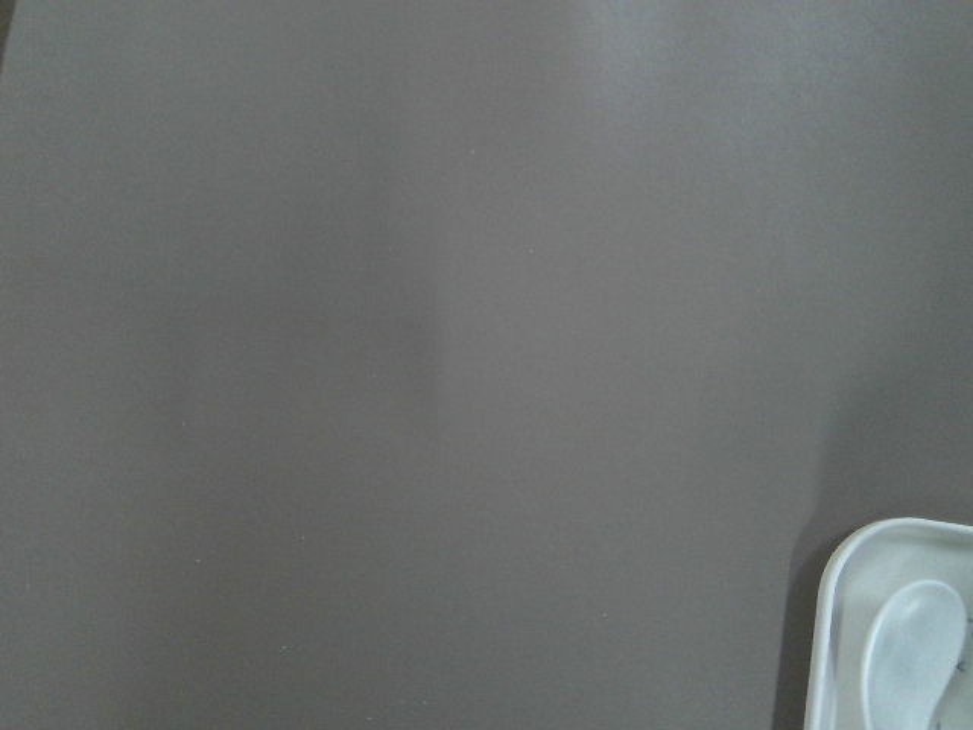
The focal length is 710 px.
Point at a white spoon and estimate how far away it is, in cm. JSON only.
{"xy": [917, 634], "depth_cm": 26.6}
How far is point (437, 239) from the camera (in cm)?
28.1
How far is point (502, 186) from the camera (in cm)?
28.5
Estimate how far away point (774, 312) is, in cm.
28.8
